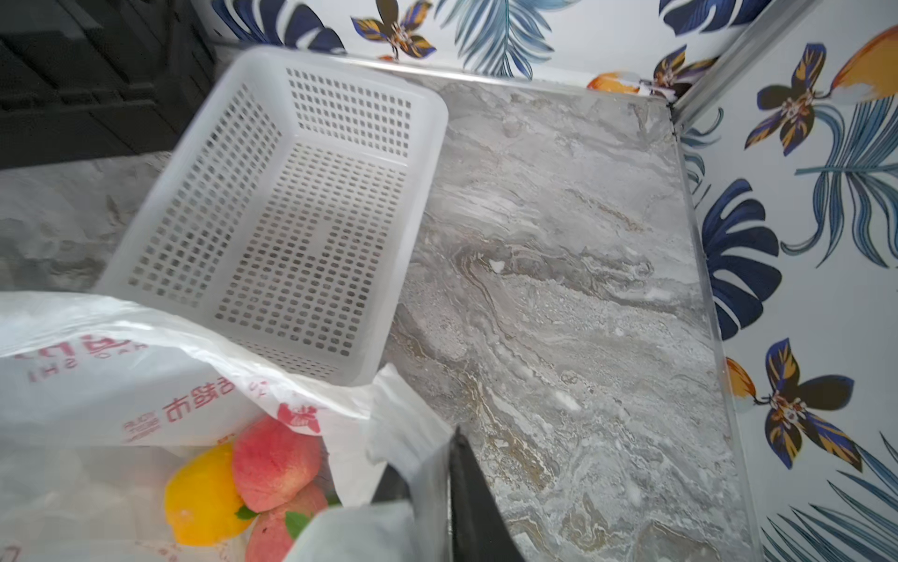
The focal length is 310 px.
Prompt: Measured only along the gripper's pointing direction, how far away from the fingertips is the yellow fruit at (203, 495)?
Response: Estimated 0.077m.

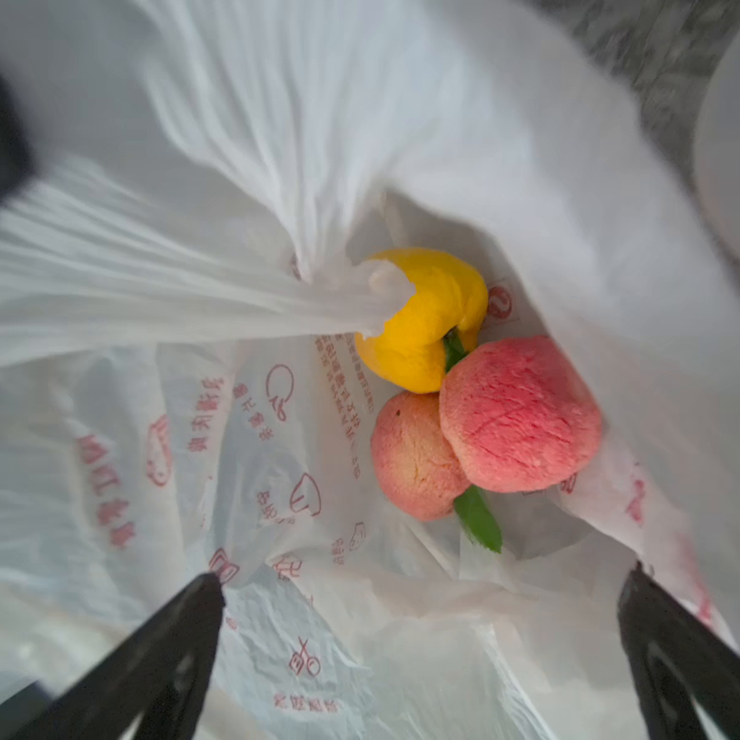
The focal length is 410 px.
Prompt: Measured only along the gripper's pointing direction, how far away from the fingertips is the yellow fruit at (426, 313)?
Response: Estimated 0.098m.

